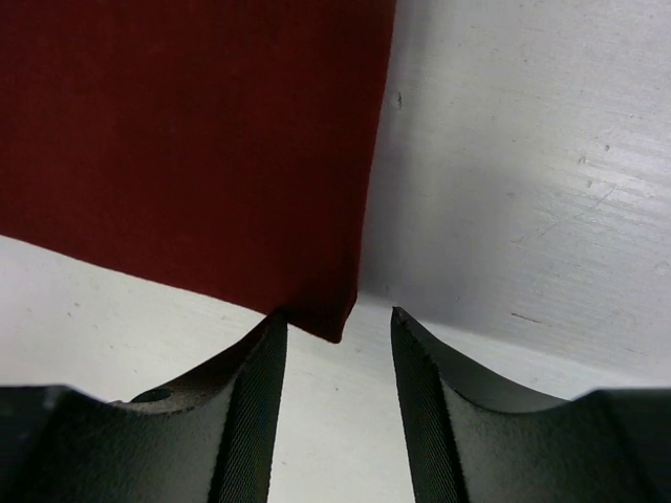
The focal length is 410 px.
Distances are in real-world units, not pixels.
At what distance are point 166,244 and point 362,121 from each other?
96 mm

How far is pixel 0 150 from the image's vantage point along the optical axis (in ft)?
0.538

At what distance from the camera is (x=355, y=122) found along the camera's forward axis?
117 millimetres

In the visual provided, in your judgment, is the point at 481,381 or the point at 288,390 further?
the point at 288,390

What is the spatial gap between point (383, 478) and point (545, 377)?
11.9 centimetres

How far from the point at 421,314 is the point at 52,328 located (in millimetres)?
238

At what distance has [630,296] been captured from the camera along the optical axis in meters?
0.120

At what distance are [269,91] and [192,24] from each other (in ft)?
0.094

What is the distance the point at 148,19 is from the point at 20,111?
72mm

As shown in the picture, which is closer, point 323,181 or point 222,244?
point 323,181

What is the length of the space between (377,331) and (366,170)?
0.068 meters

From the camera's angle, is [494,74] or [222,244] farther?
[222,244]

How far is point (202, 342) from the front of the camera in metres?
0.208

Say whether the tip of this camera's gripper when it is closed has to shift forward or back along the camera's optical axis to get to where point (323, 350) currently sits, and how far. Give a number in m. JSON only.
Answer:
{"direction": "forward", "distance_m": 0.031}

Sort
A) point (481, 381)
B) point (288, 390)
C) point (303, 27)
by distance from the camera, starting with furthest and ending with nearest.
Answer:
point (288, 390) → point (303, 27) → point (481, 381)

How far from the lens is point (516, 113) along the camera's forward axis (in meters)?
0.104

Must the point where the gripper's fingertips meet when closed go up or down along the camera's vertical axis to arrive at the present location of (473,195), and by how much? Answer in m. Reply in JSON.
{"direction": "up", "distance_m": 0.036}

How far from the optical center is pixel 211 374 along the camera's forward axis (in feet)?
0.288

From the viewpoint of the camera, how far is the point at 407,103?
11.1cm

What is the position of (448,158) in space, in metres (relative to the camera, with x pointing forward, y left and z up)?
(0.116, -0.029, 0.028)

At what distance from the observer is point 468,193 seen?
120 mm

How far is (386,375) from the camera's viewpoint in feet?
0.575

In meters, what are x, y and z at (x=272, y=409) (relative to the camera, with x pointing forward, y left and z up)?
(0.118, 0.021, -0.043)

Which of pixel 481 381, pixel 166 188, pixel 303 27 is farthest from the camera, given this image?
pixel 166 188

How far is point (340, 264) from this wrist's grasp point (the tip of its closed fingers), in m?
0.016

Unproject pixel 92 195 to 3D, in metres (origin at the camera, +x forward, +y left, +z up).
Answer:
(0.162, 0.100, 0.025)

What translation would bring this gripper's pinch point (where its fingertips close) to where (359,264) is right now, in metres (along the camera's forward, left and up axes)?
(-0.006, -0.007, 0.016)
